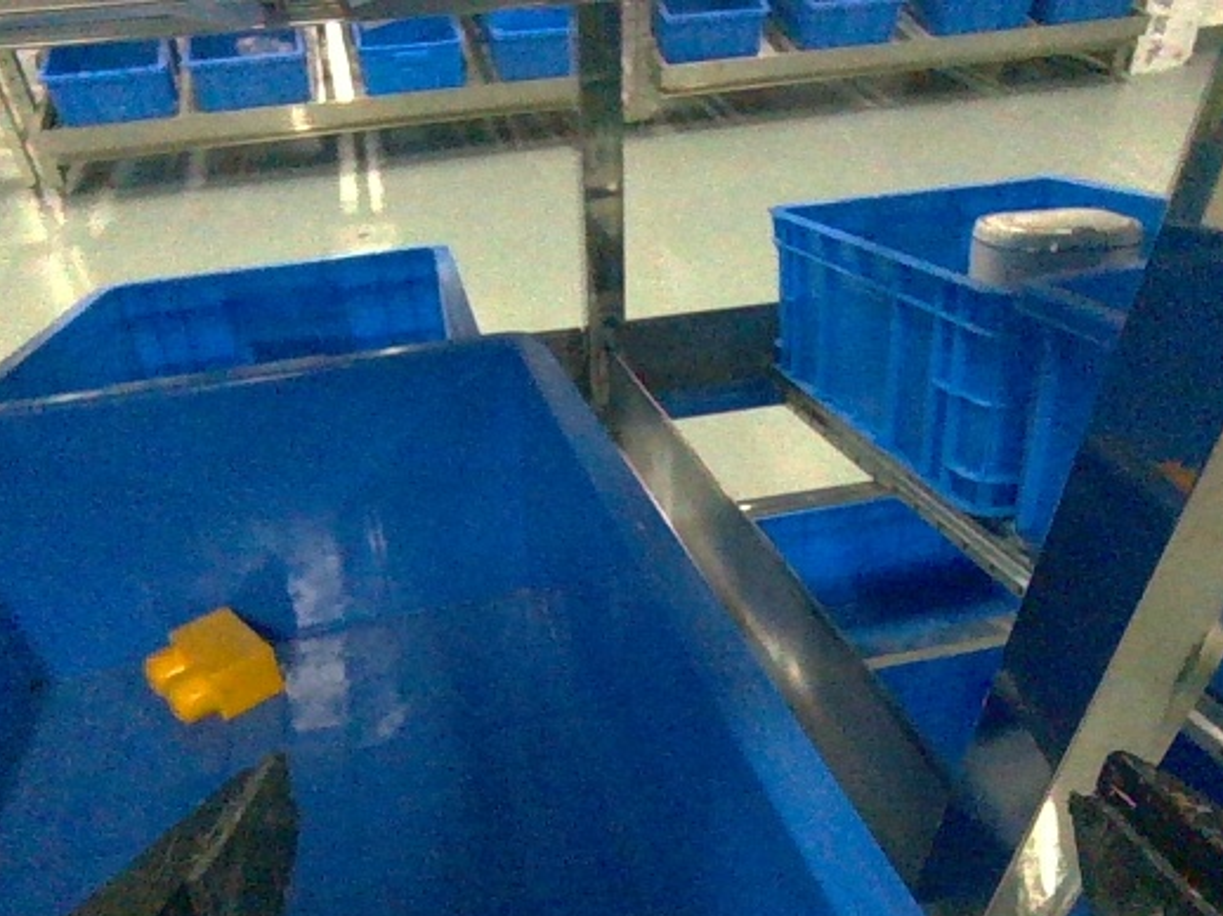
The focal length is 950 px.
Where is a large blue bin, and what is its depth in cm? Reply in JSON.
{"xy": [338, 305], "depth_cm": 91.3}
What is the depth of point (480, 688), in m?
0.534
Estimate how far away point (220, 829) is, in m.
0.084
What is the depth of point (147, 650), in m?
0.568
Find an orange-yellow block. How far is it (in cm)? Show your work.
Position in the image: (218, 666)
Edges: (160, 695), (266, 642)
Size in the image = sqrt((266 - 160)^2 + (695 - 642)^2) = 119 px
Physical size: about 6.2 cm
Distance = focal length * physical size / size in the image = 950 * 6.2 / 119 = 49.5 cm
